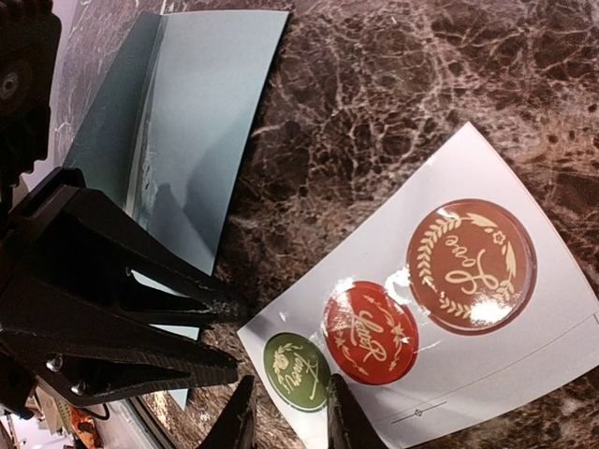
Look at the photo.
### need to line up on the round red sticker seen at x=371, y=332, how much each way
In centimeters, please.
right 2.3 cm, up 2.2 cm

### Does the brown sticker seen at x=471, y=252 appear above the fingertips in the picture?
yes

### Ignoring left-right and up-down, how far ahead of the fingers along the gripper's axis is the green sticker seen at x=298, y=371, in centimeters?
roughly 1.2 cm

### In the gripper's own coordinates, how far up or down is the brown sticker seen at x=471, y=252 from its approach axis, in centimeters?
up 5.2 cm

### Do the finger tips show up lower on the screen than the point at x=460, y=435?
no

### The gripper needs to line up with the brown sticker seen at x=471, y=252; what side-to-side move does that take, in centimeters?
right 4.2 cm

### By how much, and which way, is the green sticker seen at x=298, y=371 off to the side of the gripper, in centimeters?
right 0.2 cm

